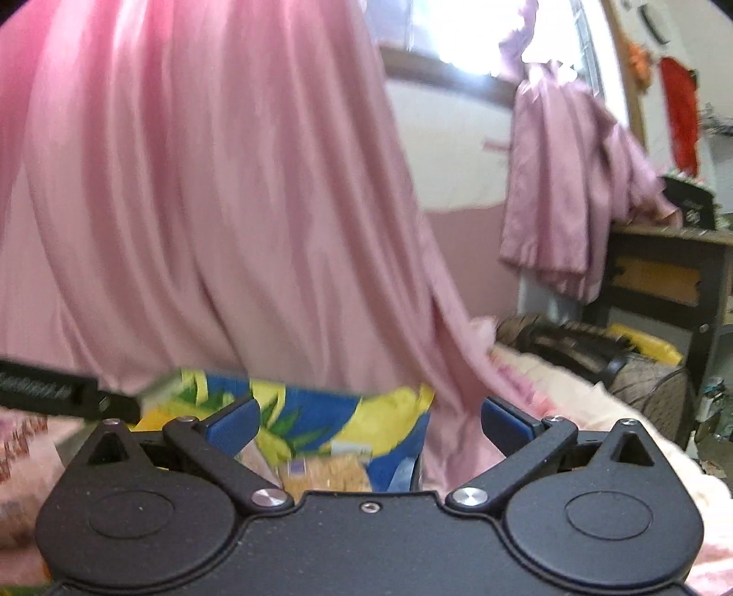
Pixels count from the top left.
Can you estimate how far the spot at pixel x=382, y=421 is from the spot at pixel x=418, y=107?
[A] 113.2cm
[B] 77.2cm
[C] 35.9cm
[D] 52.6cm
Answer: D
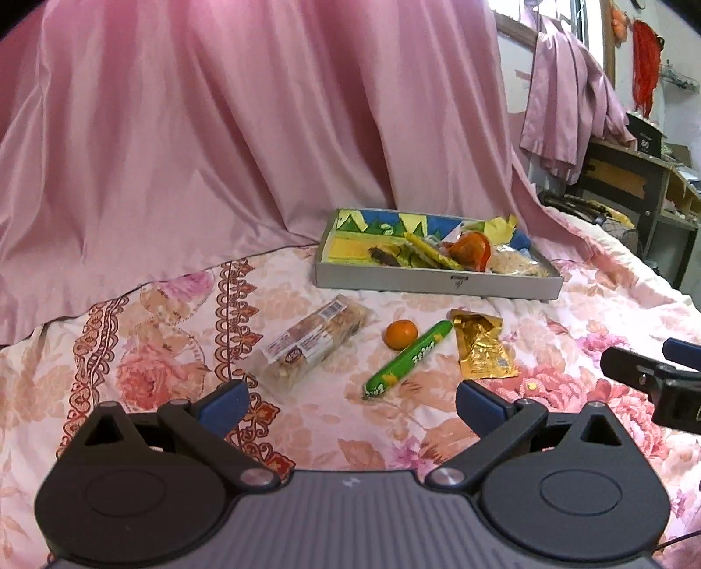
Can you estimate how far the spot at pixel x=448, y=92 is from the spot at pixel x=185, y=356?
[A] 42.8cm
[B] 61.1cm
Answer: B
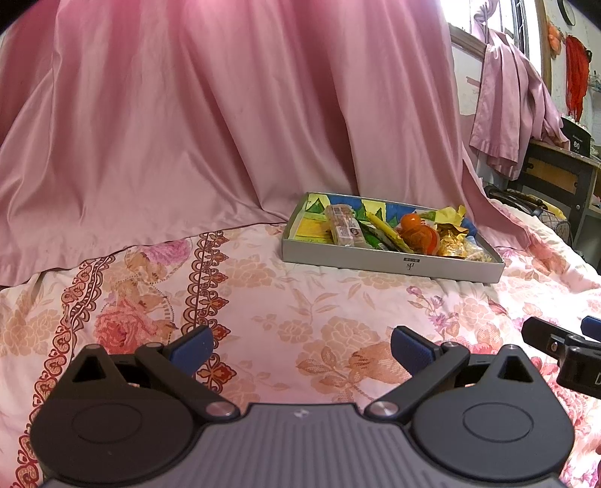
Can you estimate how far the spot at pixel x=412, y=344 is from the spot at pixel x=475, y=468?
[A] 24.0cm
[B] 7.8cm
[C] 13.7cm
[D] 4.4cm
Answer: B
